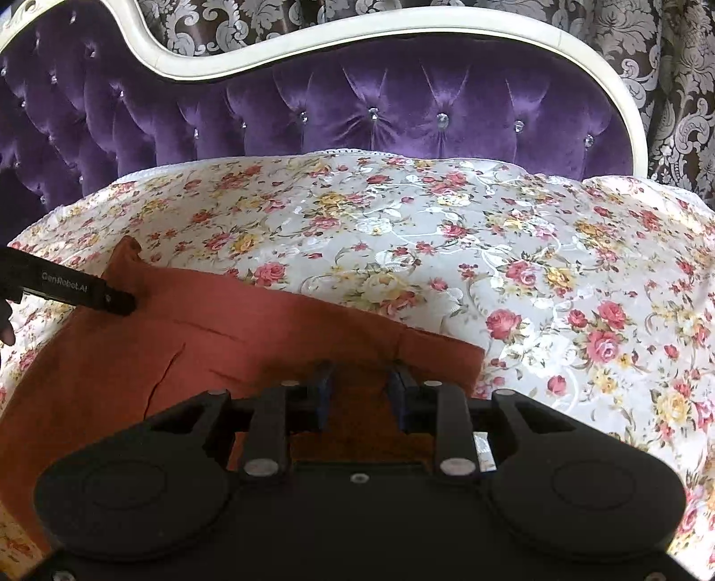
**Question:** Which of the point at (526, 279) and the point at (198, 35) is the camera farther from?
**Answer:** The point at (198, 35).

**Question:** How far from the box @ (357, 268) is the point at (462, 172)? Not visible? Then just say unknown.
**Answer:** unknown

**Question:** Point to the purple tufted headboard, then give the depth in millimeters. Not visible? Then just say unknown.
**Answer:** (402, 111), 376 mm

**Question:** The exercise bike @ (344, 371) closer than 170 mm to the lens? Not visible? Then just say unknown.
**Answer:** unknown

